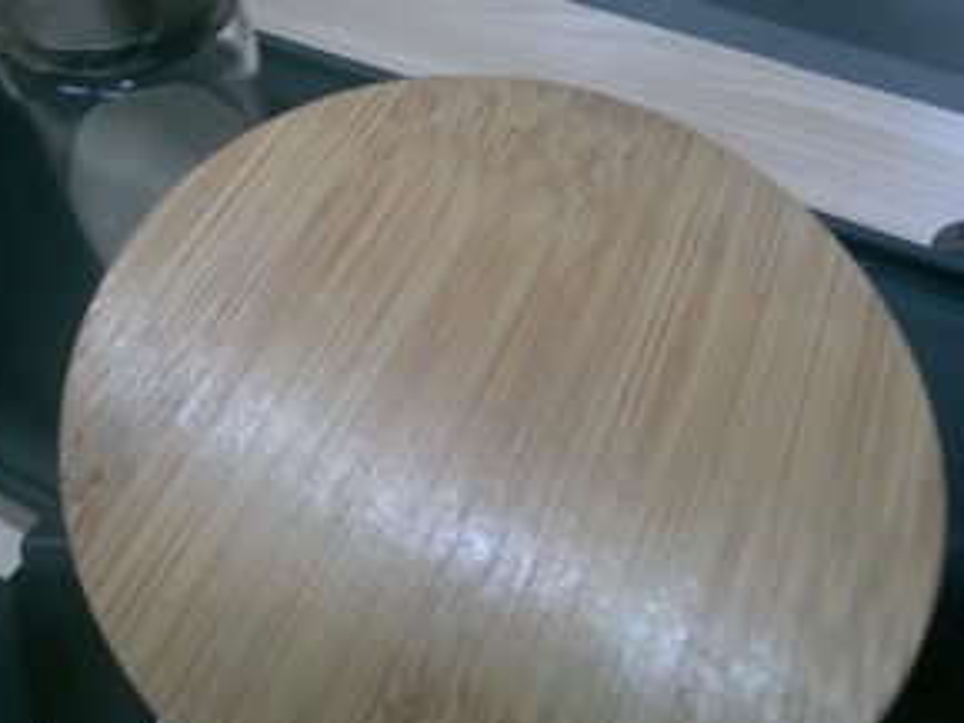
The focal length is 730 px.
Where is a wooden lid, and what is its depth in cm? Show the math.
Pixel: (505, 481)
Opposite edges: (61, 436), (935, 436)
Size in the image = 935 - 61 = 874 px
Physical size: about 8.3 cm
Distance from the camera = focal length * physical size / size in the image = 730 * 8.3 / 874 = 6.9 cm
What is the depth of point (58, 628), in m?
0.076
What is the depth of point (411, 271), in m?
0.076
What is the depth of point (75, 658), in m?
0.076
